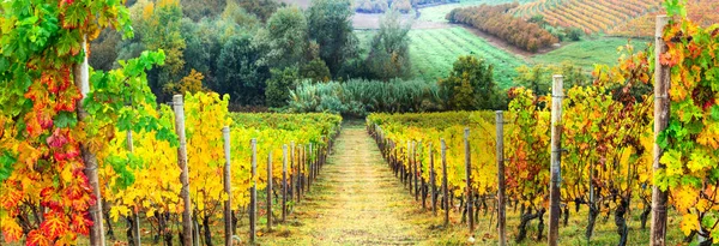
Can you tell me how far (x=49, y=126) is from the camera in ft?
15.8

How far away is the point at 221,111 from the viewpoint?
29.2ft

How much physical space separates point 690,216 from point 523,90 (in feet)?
13.4

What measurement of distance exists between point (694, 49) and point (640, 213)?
7.14 metres

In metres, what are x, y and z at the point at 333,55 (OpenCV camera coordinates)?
(-2.44, -6.36, 70.19)

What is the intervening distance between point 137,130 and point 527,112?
5.88 metres

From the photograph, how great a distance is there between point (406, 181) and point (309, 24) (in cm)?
5017

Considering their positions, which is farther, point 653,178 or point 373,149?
point 373,149

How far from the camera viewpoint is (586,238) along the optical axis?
31.8 ft

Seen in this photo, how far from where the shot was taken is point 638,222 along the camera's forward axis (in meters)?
11.3

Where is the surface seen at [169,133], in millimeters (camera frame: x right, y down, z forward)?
(-1350, 77, 5266)

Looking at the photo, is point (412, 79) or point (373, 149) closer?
point (373, 149)

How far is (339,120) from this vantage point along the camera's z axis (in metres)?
48.2

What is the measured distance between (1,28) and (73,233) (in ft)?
4.70

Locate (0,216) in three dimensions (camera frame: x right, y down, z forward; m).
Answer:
(-2.47, 0.64, 5.10)

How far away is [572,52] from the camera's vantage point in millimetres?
77500

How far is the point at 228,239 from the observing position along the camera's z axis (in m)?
8.91

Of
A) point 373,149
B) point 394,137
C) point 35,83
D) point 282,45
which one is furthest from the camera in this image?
point 282,45

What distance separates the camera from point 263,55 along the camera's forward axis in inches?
2704

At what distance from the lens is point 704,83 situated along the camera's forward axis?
5555 mm

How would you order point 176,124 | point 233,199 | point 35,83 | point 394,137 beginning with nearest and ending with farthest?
point 35,83 < point 176,124 < point 233,199 < point 394,137

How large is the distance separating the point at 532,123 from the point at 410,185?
814 centimetres

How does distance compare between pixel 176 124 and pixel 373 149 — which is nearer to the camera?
pixel 176 124
